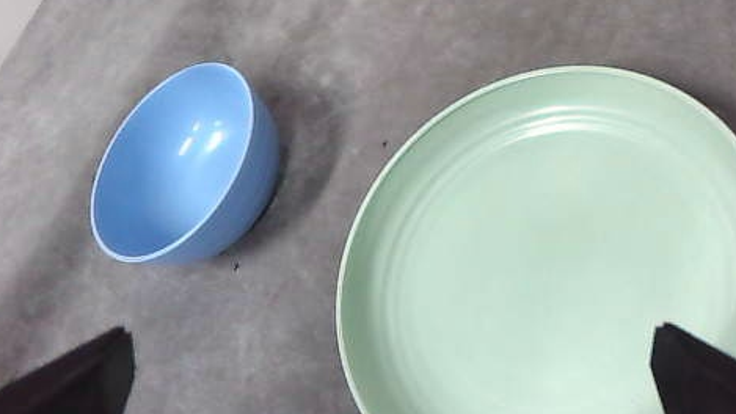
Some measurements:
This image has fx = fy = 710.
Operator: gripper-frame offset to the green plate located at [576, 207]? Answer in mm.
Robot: 86 to the right / 61 down / 201 forward
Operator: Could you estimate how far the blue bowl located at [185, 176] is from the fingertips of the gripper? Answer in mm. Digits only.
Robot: 399
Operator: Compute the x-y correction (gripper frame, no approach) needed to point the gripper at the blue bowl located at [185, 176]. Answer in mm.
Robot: 144 to the left / 105 down
